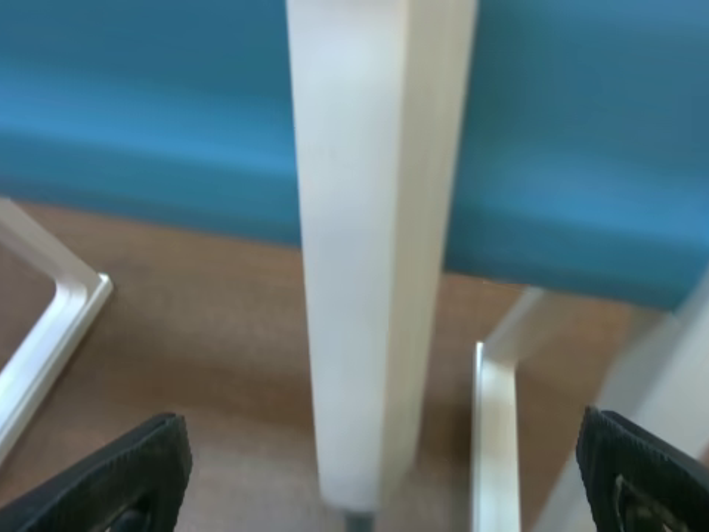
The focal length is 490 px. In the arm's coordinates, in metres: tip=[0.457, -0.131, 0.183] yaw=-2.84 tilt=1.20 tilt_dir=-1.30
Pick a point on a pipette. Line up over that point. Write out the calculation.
Pipette: at (375, 253)
Where the gripper would land: (380, 469)
Gap right in the picture: about -0.006 m
Gap up in the picture: about 0.019 m
Picture right, in the arm's axes = (cos(yaw), sin(yaw)) = (cos(-2.84), sin(-2.84)) = (-0.955, -0.297)
Picture up, in the arm's axes = (-sin(yaw), cos(yaw)) = (0.297, -0.955)
Move = gap right * picture right + gap up * picture up = -0.006 * (-0.955, -0.297) + 0.019 * (0.297, -0.955) = (0.011, -0.016) m
Target = tip + move = (0.457, -0.131) + (0.011, -0.016) = (0.468, -0.147) m
Length of the move = sqrt(0.011^2 + (-0.016)^2) = 0.019 m
Lined up to begin with (within 0.02 m)? 0.019 < 0.02, so yes
